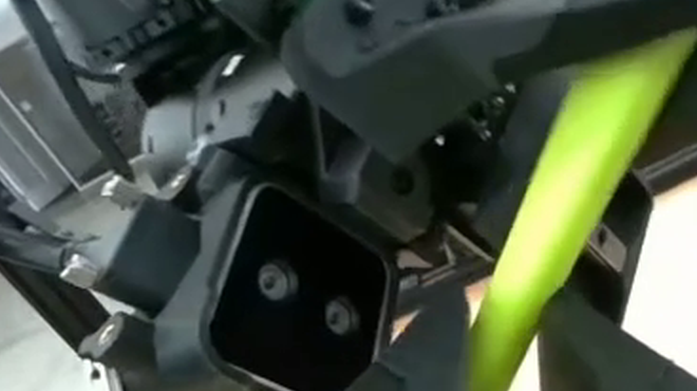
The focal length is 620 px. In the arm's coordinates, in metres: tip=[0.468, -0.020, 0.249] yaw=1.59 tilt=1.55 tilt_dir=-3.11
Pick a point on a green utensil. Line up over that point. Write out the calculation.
Green utensil: at (559, 223)
Spot straight below the gripper: (497, 311)
Gap right in the image ≈ 0.016 m
Gap up in the image ≈ -0.003 m
Image right, in the arm's axes = (cos(yaw), sin(yaw)) = (cos(1.59), sin(1.59)) = (-0.019, 1.000)
Image up, in the arm's axes = (-sin(yaw), cos(yaw)) = (-1.000, -0.019)
Move = gap right × image right + gap up × image up = 0.016 × (-0.019, 1.000) + (-0.003) × (-1.000, -0.019) = (0.003, 0.016) m
New position = tip + move = (0.468, -0.020) + (0.003, 0.016) = (0.471, -0.004) m
Distance to move = √(0.003² + 0.016²) = 0.016 m
Lined up to begin with (within 0.02 m)? 0.016 < 0.02, so yes
